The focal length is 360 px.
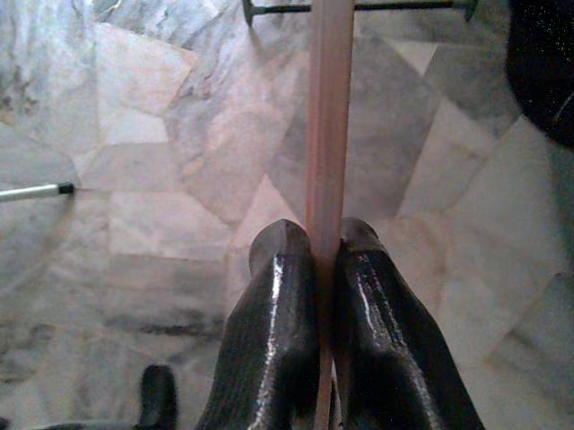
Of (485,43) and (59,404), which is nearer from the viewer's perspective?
(59,404)

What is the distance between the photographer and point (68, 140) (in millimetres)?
896

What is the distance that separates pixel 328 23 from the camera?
0.240 ft

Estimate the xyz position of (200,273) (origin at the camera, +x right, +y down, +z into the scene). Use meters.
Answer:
(-0.183, 0.133, 0.773)

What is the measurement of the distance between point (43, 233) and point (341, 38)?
95.2cm

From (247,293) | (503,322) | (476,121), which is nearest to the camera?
(247,293)

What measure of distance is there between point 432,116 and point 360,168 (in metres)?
0.217

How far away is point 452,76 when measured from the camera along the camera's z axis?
0.875m

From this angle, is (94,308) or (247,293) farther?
(94,308)

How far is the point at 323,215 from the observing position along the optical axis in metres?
0.078

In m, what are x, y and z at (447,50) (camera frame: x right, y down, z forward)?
(0.397, -0.395, 0.895)

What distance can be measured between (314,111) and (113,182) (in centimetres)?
88.0

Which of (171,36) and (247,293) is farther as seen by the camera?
(171,36)

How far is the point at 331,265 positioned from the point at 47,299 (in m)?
0.901

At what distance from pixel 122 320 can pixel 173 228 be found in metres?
0.215

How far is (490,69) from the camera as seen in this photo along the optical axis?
875 mm

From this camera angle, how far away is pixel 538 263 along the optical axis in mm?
767

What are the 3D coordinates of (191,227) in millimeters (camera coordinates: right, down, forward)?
(-210, 38, 804)

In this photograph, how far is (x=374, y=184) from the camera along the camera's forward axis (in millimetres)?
806

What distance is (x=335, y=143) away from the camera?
0.076 meters

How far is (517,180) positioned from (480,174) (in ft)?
0.281

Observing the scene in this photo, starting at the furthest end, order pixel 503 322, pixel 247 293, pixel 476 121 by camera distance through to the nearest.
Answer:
pixel 476 121, pixel 503 322, pixel 247 293

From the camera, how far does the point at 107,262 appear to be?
799 mm
